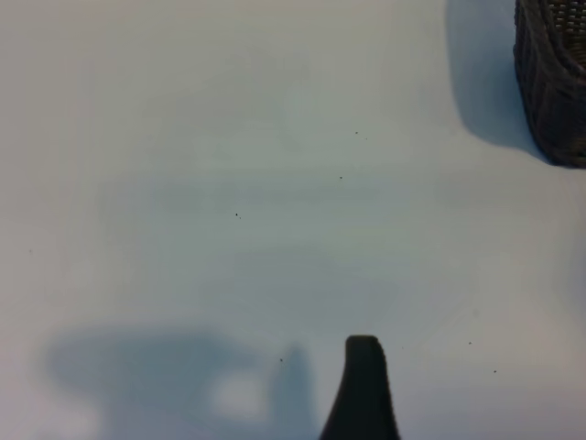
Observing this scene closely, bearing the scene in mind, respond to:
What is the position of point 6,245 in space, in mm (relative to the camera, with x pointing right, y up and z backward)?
(-151, -19, -247)

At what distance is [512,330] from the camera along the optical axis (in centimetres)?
23.2

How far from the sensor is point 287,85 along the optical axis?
298mm

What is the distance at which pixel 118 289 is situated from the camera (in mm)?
238

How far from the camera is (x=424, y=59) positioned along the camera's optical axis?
0.313m

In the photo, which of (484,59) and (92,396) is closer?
(92,396)

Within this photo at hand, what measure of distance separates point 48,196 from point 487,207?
240 mm

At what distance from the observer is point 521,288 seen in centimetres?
24.2

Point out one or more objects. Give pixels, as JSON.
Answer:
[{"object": "basket", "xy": [554, 82]}]

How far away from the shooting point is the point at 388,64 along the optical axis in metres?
0.309

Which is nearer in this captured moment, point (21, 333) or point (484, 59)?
point (21, 333)

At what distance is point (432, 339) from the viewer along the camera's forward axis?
0.751 feet

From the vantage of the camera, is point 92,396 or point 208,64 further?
point 208,64

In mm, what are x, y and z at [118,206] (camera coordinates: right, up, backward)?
(-98, 1, -258)

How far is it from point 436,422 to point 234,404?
9.0cm

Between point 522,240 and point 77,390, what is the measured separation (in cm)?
23.3

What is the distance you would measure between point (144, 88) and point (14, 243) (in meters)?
0.115

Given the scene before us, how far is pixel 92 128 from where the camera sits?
0.280 m
